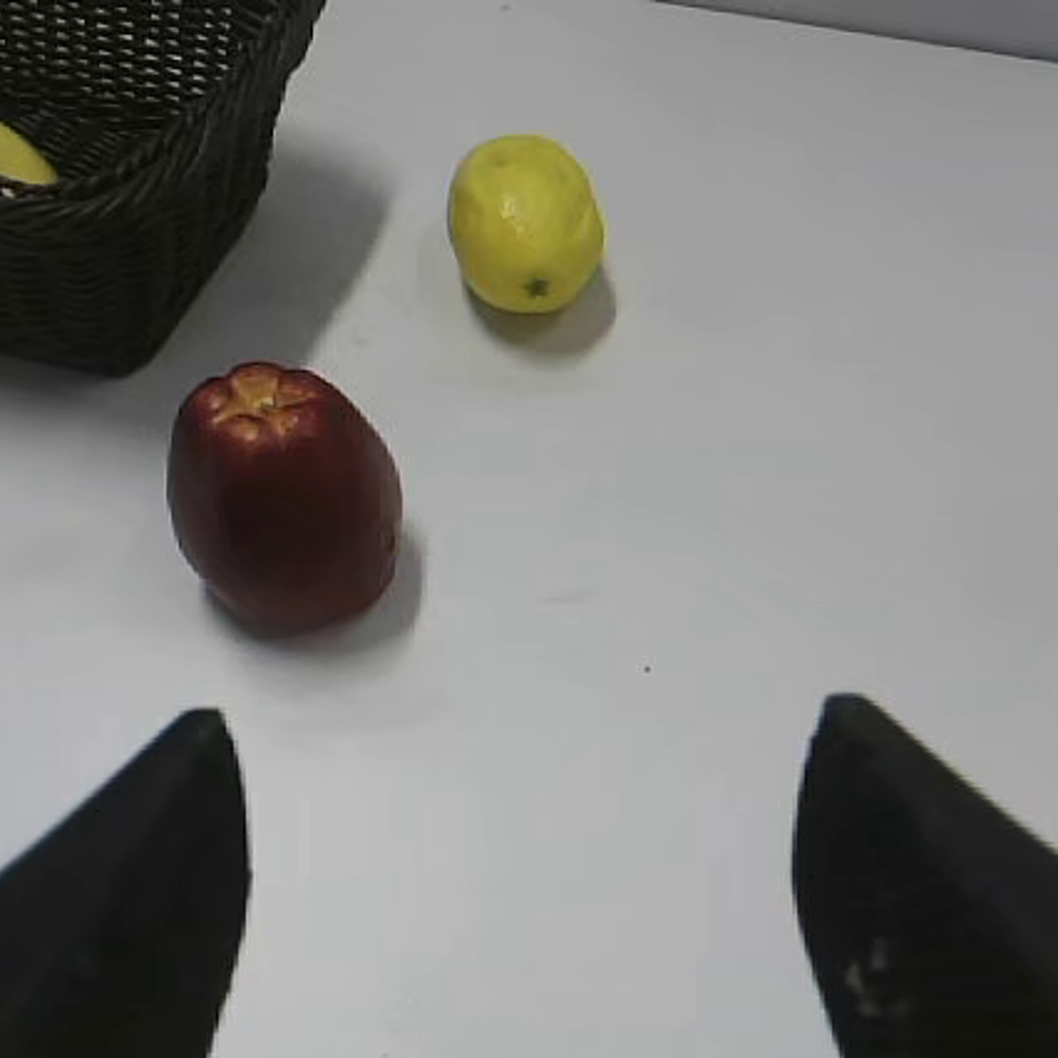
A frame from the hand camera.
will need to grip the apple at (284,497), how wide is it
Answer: 72 mm
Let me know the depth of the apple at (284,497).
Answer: 367 mm
